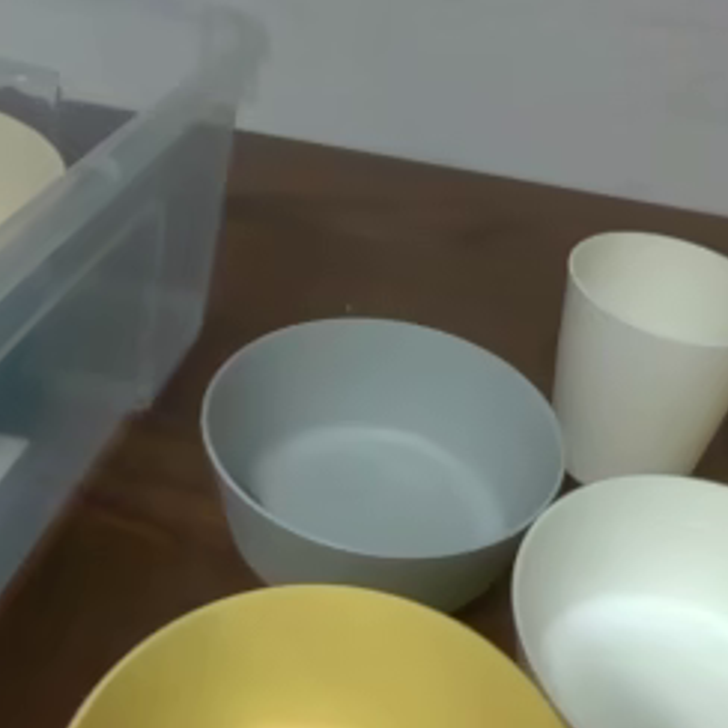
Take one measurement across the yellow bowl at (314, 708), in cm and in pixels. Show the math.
Actual size ≈ 10.8 cm
Edges: (85, 705), (547, 705)
Size in the image = 547 − 85 = 462 px
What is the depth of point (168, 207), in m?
0.327
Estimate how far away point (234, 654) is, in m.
0.250
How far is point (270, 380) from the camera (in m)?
0.355
